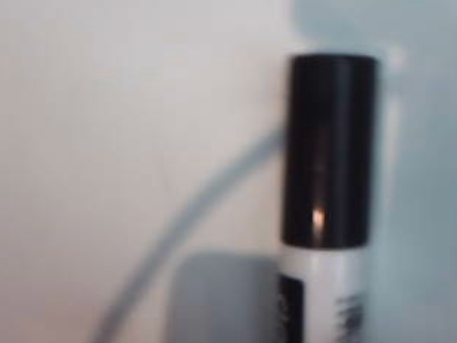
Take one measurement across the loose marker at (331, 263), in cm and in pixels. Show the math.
Actual size ≈ 1.4 cm
Endpoints: (278, 262), (364, 264)
Size in pixels = sqrt((364 - 278)^2 + (264 - 262)^2) = 86 px
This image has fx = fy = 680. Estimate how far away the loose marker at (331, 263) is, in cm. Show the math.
Depth = focal length * actual size / size in pixels = 680 * 1.4 / 86 = 11.1 cm
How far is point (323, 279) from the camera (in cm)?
11.0
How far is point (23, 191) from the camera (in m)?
0.142
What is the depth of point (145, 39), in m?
0.134
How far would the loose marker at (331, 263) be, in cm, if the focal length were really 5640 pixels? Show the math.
Depth = focal length * actual size / size in pixels = 5640 * 1.4 / 86 = 91.8 cm
